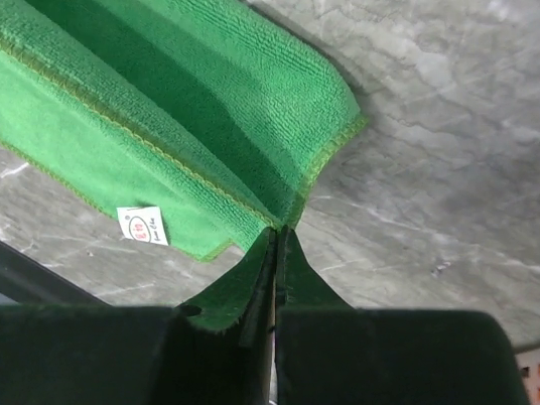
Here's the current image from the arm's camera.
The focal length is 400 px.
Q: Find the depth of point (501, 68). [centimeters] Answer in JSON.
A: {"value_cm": 12.8}
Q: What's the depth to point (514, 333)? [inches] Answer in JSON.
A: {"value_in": 8.6}
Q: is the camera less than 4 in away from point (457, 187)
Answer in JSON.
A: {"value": false}
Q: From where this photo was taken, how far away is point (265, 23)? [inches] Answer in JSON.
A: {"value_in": 5.6}
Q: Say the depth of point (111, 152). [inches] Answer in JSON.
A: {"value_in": 8.2}
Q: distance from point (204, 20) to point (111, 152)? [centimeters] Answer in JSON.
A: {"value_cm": 9.4}
